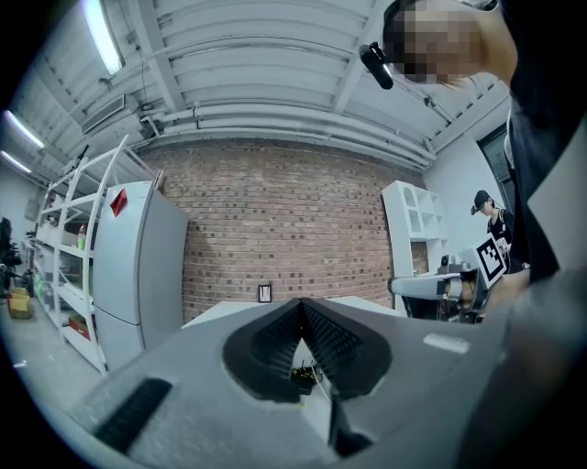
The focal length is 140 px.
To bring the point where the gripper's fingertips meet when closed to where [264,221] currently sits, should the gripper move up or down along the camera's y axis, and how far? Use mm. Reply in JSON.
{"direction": "up", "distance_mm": 162}

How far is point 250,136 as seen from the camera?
4.871 ft

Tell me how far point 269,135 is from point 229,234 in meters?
1.295

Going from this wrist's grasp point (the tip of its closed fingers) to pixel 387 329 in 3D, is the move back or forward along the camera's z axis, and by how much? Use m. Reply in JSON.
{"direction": "back", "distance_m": 0.057}

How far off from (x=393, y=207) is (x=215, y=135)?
232.8cm

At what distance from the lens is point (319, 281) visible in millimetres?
1256

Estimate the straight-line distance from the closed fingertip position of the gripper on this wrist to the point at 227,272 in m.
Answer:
1.237

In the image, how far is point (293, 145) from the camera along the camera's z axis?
5.129 ft

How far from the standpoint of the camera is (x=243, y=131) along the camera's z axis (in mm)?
1311

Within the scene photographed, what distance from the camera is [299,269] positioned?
1.249 meters

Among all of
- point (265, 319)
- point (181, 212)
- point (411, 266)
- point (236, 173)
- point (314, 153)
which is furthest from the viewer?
point (314, 153)

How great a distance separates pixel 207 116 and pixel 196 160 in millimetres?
526

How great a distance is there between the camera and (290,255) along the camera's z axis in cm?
126.5

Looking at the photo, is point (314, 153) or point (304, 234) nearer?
point (304, 234)

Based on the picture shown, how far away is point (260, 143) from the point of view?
4.884 ft

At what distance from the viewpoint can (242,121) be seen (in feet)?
3.957

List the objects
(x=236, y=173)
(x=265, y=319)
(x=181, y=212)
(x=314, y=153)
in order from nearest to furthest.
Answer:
(x=265, y=319) < (x=181, y=212) < (x=236, y=173) < (x=314, y=153)

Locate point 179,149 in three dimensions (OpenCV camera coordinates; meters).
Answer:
(-1.507, -1.064, 1.299)

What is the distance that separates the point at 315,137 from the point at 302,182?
2.077 feet

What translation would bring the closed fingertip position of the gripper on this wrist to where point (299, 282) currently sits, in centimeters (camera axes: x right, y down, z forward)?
(1.2, 40.3, 111.3)

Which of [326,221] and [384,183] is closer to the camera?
[326,221]

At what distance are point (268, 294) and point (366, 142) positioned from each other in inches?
83.02

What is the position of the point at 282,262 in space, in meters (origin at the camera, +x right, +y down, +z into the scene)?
(-0.138, 0.271, 1.236)

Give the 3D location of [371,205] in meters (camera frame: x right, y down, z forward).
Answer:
(0.907, -0.330, 1.557)

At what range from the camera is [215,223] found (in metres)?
1.205

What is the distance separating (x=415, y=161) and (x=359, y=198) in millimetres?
1488
